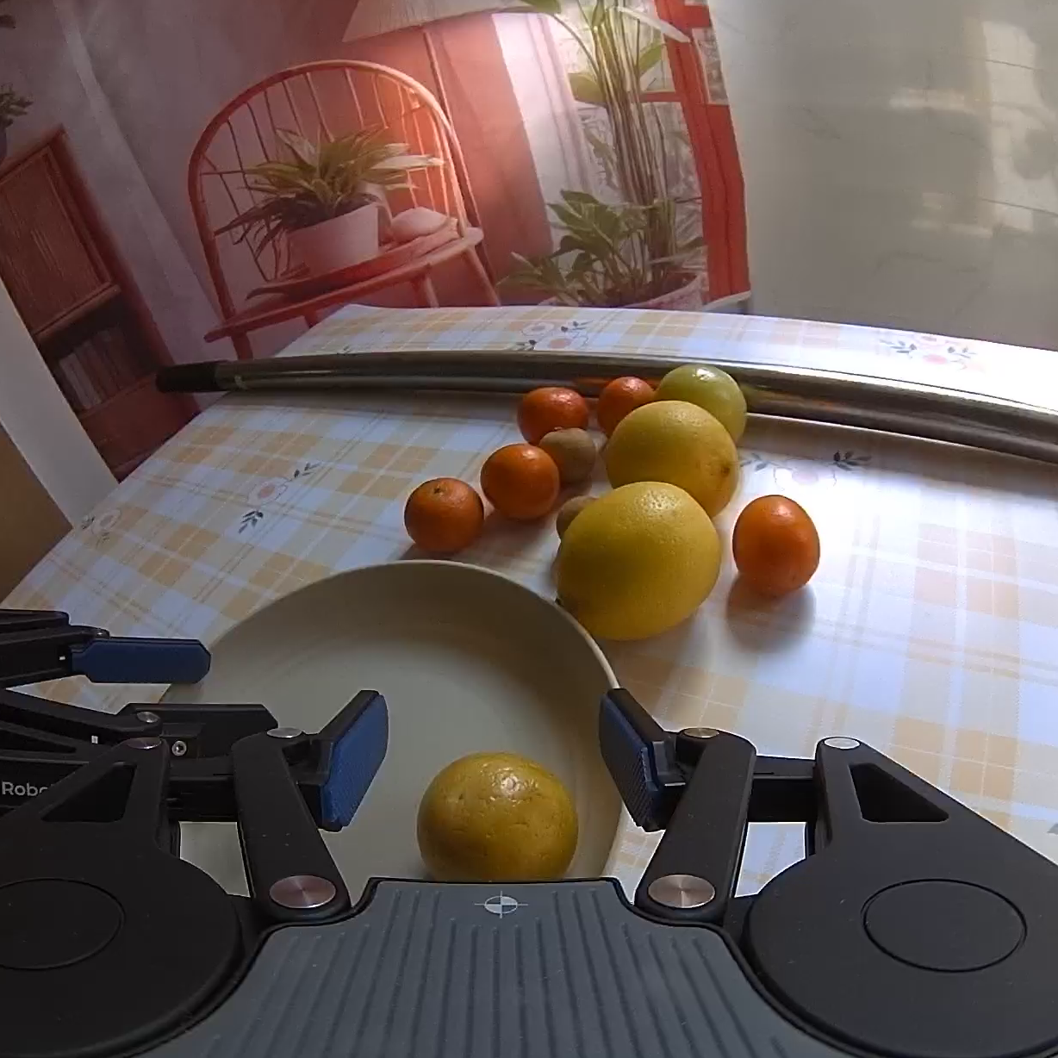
Input: I need the width of the rough yellow citrus near column 640, row 554.
Output: 6.1 centimeters
Input: Estimate the camera's range to the rough yellow citrus near column 640, row 554.
Output: 21.4 centimeters
Input: depth from camera for the long metal rod
Output: 25.1 centimeters
